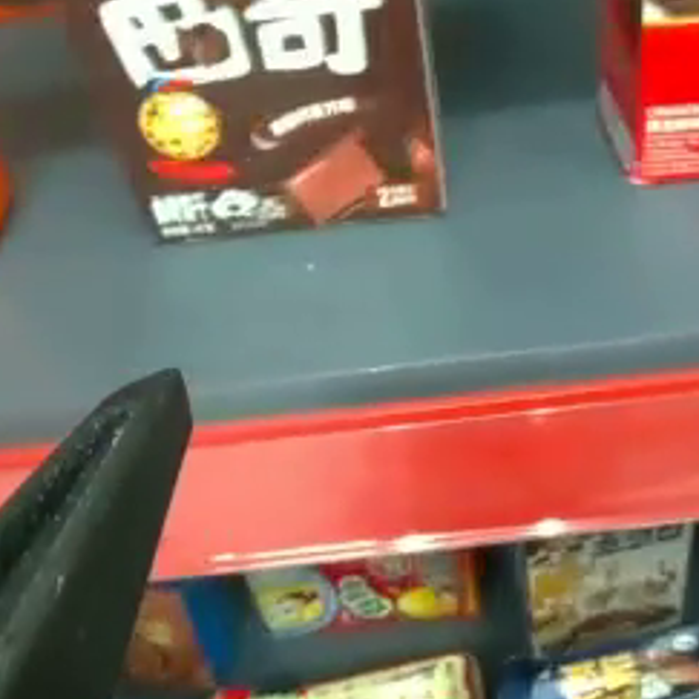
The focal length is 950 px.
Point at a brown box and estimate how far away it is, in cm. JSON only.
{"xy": [245, 30], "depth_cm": 23.7}
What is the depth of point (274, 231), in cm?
28.6
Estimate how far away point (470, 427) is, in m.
0.239
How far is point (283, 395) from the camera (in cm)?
24.4
